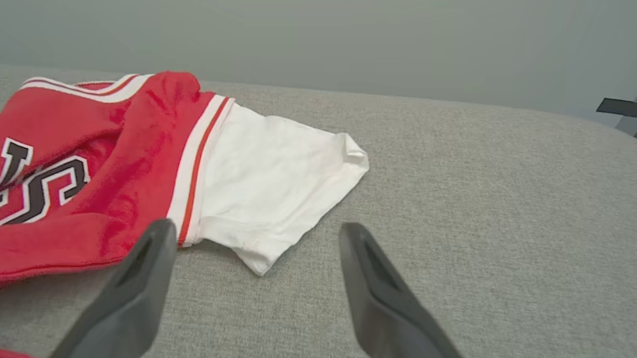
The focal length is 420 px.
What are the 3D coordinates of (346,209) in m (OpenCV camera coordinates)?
(0.015, 0.018, 0.249)

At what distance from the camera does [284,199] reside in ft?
0.794

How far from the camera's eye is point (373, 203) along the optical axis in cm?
25.6

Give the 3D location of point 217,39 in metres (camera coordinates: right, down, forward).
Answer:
(-0.134, -0.185, 0.539)

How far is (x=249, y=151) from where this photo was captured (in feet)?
0.897

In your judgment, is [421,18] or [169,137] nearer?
[169,137]

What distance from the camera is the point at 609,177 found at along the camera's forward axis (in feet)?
1.072

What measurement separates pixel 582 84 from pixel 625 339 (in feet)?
1.425

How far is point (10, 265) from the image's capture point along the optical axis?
14.9 cm

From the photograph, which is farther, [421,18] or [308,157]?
[421,18]

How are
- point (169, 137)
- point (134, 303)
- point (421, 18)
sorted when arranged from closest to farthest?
point (134, 303) < point (169, 137) < point (421, 18)

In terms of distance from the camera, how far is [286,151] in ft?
0.916

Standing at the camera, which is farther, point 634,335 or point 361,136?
point 361,136

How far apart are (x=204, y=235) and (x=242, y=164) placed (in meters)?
0.068

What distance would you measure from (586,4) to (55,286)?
576 mm

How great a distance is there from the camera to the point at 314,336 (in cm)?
18.3

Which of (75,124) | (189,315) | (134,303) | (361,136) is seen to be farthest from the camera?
(361,136)

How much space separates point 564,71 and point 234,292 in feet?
1.719

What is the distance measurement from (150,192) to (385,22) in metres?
0.399

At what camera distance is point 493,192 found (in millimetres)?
284

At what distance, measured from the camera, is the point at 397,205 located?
259 mm

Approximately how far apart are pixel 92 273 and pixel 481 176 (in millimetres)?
249

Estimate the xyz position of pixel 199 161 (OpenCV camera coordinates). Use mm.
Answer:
(-74, -11, 251)
